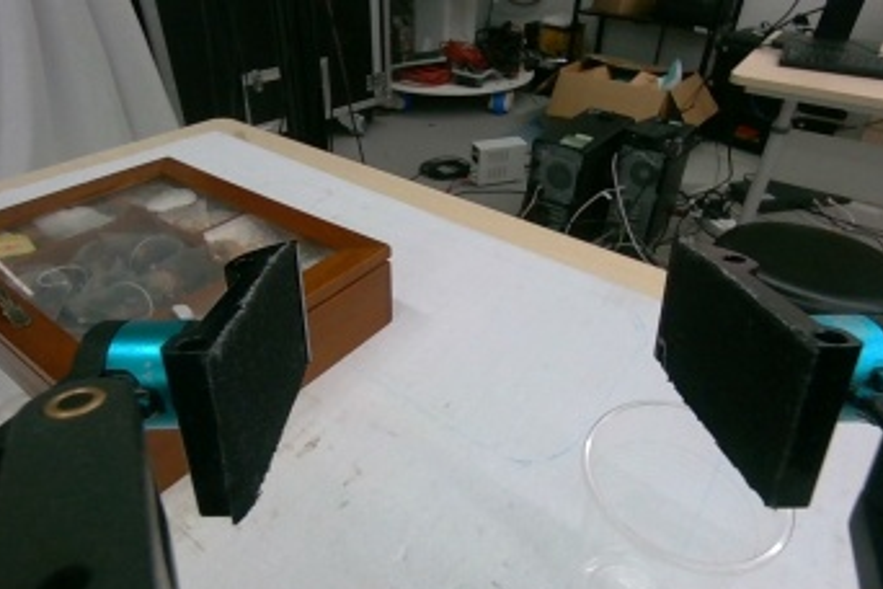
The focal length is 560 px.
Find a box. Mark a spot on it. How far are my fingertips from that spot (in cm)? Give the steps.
Where the fingertips would meet: pixel (483, 341), depth ≈ 11.2 cm
Box: pixel (605, 83), depth ≈ 240.1 cm
Forward = object depth − fingertip depth = 240.1 − 11.2 = 228.9 cm
Right of the fingertips ≈ 70.7 cm
Down from the fingertips ≈ -97.2 cm
Straight-line distance = √(forward² + right² + down²) = √(228.9² + 70.7² + (-97.2)²) = 258.5 cm
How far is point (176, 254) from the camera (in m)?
0.381
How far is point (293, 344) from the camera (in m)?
0.103
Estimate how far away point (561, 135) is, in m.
1.659
